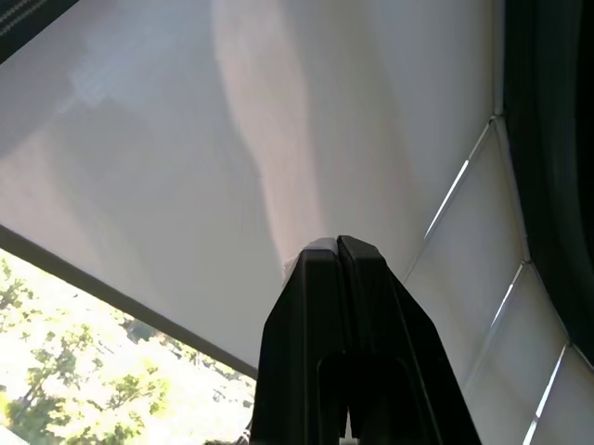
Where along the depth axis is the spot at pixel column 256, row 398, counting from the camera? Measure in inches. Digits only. 2.3
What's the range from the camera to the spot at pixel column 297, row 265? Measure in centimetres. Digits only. 8.3
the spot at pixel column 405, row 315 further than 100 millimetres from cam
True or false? false
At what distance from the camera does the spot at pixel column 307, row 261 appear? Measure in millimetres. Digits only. 81
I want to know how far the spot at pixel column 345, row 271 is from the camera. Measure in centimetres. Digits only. 7.9
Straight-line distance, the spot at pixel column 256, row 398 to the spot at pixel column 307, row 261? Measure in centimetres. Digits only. 3.1
